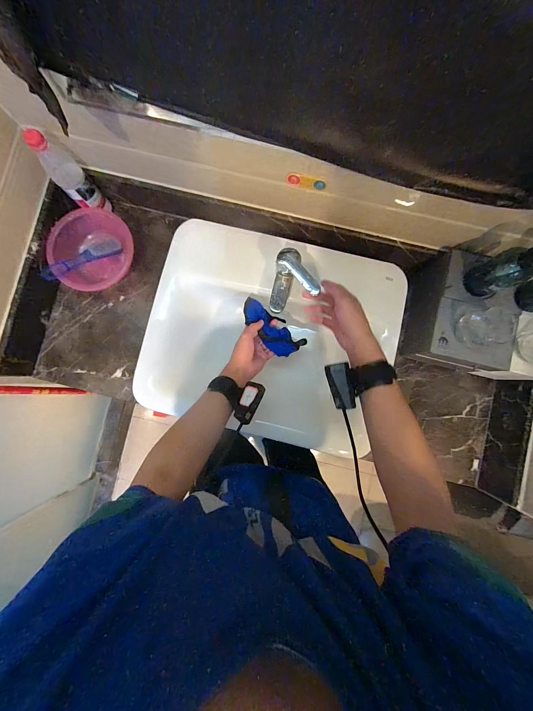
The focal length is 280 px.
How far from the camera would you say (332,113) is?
1.377ft

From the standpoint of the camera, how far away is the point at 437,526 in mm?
324

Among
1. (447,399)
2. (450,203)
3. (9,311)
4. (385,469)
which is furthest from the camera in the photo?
(447,399)

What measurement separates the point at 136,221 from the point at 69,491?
1094mm

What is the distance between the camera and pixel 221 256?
2.056 feet

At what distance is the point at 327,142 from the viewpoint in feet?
1.46

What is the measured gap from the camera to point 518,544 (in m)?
0.90

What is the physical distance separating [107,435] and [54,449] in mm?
213

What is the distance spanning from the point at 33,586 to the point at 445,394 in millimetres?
805

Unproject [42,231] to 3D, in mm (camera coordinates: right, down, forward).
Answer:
(-512, -283, 635)

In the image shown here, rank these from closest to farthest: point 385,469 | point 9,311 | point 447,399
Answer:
point 385,469
point 9,311
point 447,399

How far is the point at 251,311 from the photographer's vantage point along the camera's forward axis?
58.8 cm

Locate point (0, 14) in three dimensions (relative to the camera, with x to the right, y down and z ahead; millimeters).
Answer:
(-265, -340, 277)

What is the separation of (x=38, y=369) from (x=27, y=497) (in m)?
0.62

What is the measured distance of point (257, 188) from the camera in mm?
623

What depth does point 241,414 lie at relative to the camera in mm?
462

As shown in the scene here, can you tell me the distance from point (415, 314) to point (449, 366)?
0.487ft

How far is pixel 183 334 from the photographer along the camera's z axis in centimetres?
64.1

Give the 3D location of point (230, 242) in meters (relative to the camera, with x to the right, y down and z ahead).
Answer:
(-0.080, -0.254, 0.622)

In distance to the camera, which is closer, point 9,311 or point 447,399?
point 9,311

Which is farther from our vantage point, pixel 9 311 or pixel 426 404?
pixel 426 404

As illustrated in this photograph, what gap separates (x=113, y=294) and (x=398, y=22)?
72.1 centimetres

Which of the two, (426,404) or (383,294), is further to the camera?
(426,404)
